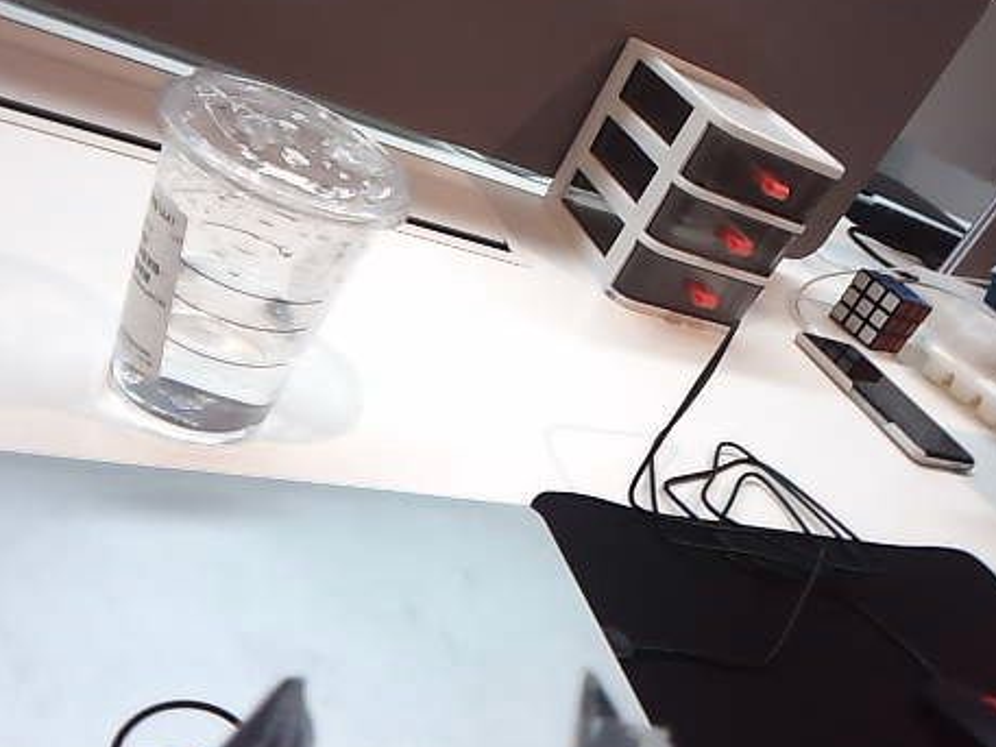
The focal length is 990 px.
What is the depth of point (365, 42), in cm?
72.5
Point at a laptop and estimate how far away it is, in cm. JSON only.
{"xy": [151, 669], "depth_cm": 26.9}
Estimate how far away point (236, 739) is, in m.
0.26
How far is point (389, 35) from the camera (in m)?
0.73
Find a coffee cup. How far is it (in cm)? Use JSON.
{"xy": [249, 279], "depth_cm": 34.0}
